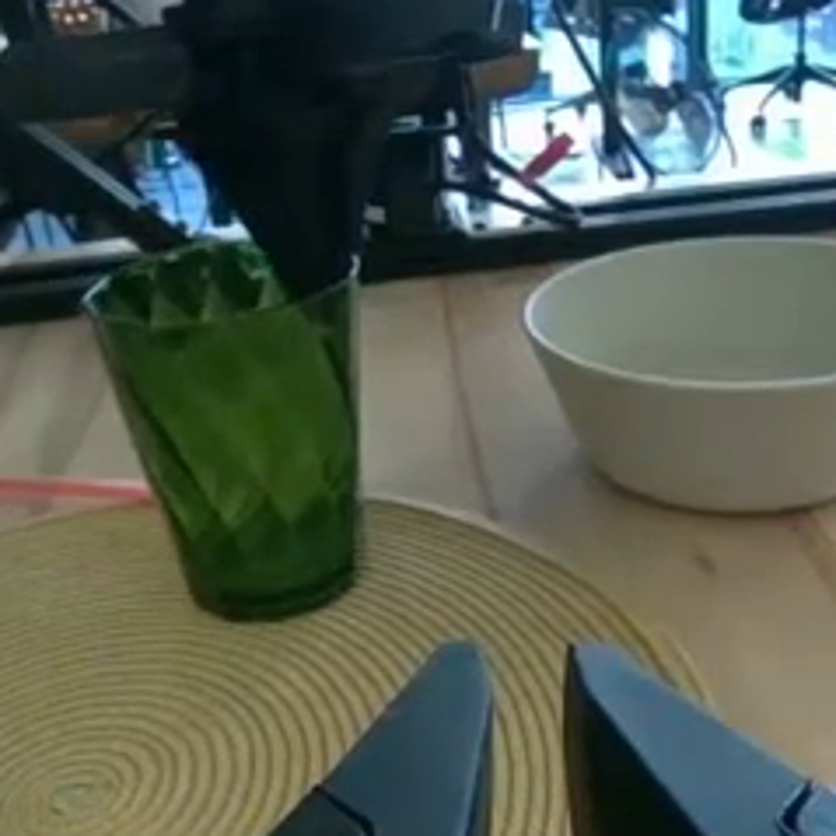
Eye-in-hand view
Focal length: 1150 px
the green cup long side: 12.8 centimetres.
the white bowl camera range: 51.7 centimetres.
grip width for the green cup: 7.2 centimetres.
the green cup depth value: 33.1 centimetres.
